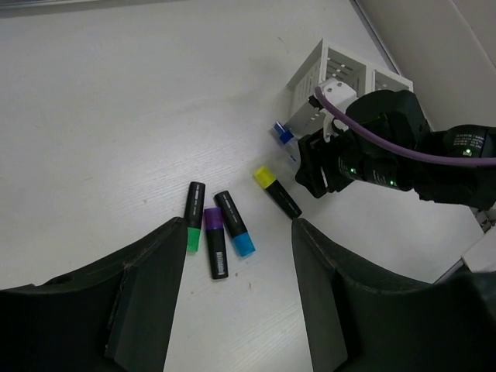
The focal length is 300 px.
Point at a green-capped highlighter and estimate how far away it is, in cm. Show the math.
Position in the image: (194, 212)
Opposite edges: (190, 251), (196, 182)
Size in the image = sqrt((196 - 190)**2 + (251 - 182)**2) = 69 px
Real size ~ 10.2 cm
Distance from the camera = focal length * real size / size in the image = 300 * 10.2 / 69 = 44.3 cm
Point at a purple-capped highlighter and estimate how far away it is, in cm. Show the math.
Position in the image: (212, 215)
Opposite edges: (212, 207), (220, 278)
Size in the image = sqrt((220 - 212)**2 + (278 - 207)**2) = 71 px
Real size ~ 10.3 cm
Distance from the camera = focal length * real size / size in the image = 300 * 10.3 / 71 = 43.5 cm
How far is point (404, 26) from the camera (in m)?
0.734
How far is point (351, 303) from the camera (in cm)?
6.3
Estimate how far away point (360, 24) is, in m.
0.734
